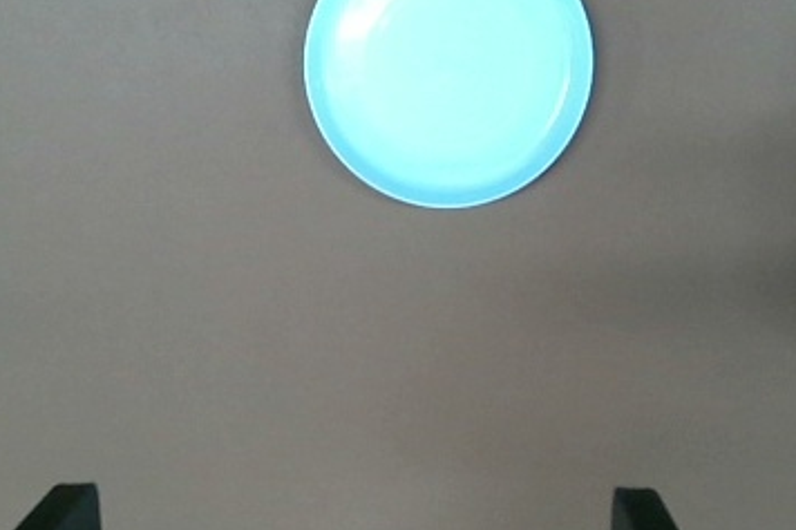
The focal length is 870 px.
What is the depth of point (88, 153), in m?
0.605
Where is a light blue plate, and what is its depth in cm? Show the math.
Location: (450, 36)
Edges: (305, 61), (591, 61)
Span in the image = 591 - 305 = 286 px
Actual span: about 18.5 cm
Depth = focal length * actual span / span in the image = 870 * 18.5 / 286 = 56.3 cm
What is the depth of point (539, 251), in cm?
59.2
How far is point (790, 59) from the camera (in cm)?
55.8
